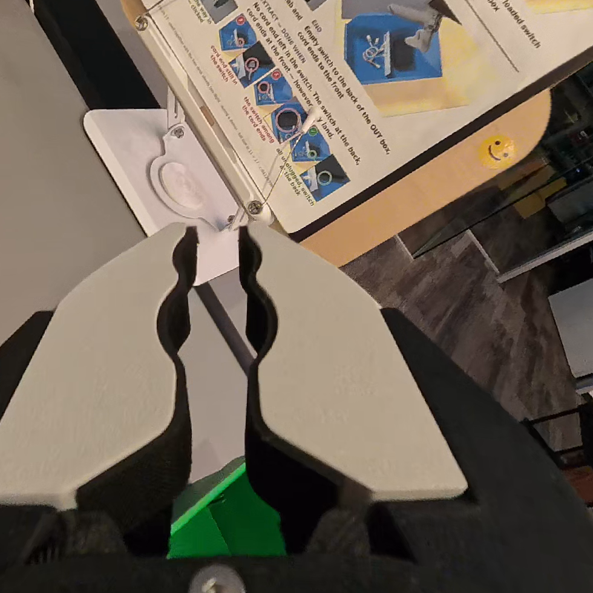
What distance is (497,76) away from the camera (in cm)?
36.7

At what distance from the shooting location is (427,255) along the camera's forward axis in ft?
10.361

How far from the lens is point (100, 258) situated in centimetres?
42.9

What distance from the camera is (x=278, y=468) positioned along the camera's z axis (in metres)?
0.073

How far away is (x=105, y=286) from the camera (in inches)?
3.87

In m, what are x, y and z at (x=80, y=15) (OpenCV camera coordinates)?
(-0.271, -0.354, 0.552)

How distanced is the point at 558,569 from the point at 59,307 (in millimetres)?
86

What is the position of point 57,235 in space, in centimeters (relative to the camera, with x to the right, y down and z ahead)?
(-21.3, -5.5, 40.3)

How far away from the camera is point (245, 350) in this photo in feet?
1.712

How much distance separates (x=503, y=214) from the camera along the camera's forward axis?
4660 mm

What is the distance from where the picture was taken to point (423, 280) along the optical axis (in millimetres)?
2909

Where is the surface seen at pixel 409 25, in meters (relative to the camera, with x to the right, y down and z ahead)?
(0.084, -0.207, 0.372)

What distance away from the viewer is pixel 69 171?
0.442m
